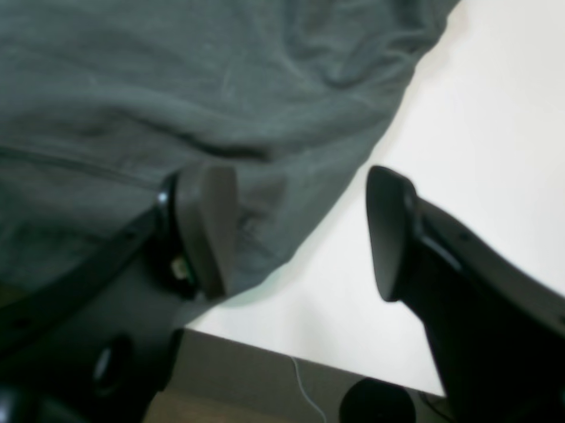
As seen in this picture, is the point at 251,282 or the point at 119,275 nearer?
the point at 119,275

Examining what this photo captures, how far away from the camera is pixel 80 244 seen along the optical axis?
165 millimetres

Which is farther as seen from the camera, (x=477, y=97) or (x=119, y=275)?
(x=477, y=97)

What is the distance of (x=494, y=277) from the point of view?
0.061 metres

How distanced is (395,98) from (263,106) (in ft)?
0.232

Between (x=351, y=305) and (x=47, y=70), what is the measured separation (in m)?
0.196

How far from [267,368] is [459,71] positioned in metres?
0.196

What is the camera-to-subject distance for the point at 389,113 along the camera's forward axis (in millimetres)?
170

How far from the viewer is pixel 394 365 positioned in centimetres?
17.7

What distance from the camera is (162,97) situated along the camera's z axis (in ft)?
0.544

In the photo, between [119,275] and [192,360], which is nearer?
[119,275]

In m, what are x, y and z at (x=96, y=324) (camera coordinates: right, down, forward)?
(-0.035, 0.022, 0.063)

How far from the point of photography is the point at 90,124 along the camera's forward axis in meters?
0.165

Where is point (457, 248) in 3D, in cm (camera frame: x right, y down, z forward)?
(3.9, 0.8, 7.0)

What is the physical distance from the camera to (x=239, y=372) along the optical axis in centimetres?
17.2

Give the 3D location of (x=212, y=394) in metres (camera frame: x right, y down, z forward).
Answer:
(-0.037, 0.097, 0.171)

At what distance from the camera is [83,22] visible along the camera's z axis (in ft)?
0.542

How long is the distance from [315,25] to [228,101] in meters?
0.060

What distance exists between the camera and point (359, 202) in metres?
0.175

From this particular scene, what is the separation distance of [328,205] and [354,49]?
0.275ft

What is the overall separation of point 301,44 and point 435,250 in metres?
0.137
